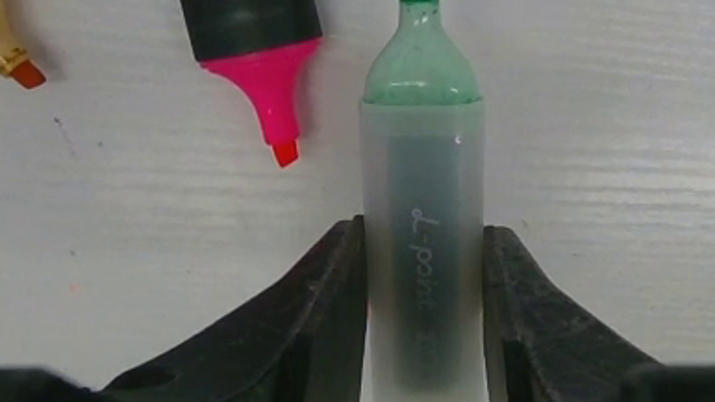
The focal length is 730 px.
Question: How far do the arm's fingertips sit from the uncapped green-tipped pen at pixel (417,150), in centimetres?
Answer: 2.5

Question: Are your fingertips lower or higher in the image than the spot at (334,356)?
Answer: higher

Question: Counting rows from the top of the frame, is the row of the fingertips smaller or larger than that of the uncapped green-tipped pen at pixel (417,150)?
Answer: larger

